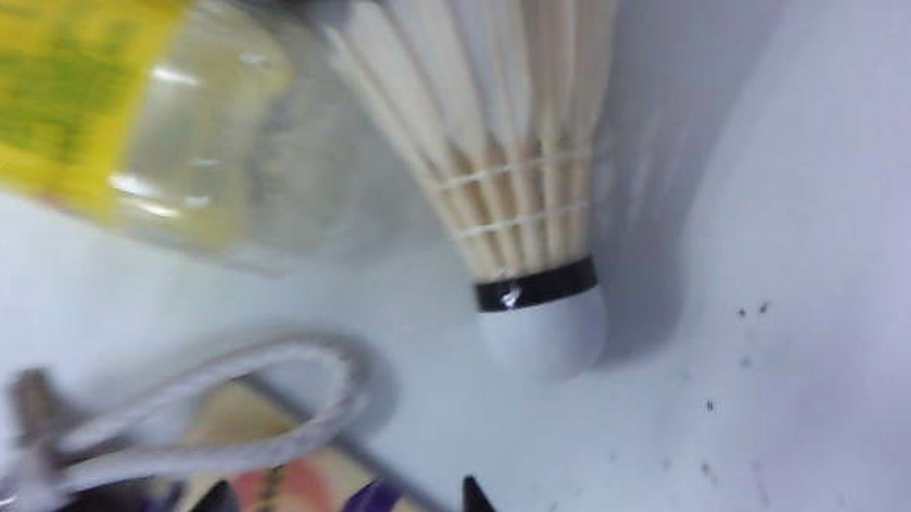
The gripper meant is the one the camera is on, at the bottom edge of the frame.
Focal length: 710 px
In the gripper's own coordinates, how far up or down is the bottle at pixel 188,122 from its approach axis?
up: 2.1 centimeters
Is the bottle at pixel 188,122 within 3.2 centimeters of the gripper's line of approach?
no
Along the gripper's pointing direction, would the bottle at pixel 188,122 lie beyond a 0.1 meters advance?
no
